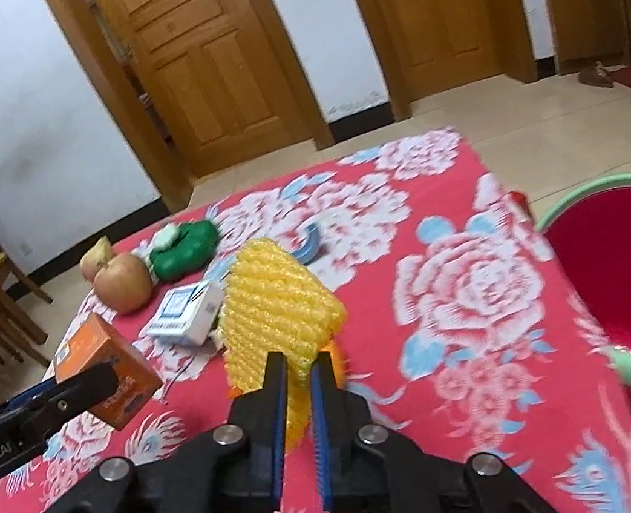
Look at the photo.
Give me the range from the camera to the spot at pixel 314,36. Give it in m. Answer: 1.55m
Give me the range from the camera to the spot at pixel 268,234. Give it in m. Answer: 0.41m
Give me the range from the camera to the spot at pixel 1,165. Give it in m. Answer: 1.57m
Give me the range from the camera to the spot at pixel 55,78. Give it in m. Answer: 1.39m
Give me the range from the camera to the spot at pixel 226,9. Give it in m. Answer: 1.58m
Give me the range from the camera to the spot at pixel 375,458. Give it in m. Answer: 0.07m
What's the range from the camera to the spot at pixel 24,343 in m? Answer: 1.29m
